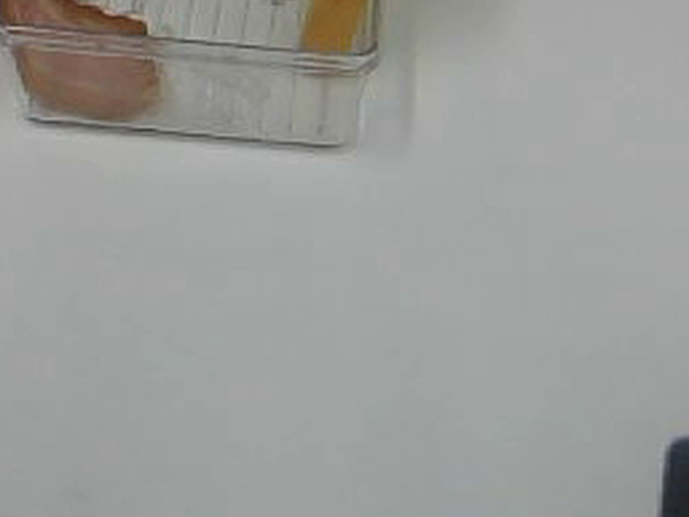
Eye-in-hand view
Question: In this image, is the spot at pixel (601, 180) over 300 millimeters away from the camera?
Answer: Yes.

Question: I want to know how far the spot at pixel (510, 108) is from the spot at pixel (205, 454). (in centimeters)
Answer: About 18 centimeters, straight-line.

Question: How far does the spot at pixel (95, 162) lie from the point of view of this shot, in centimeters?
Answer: 46 centimeters.

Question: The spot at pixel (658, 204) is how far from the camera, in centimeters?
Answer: 47 centimeters, roughly.

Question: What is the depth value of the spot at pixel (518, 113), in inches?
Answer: About 19 inches.

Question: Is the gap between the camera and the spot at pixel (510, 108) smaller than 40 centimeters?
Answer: No.

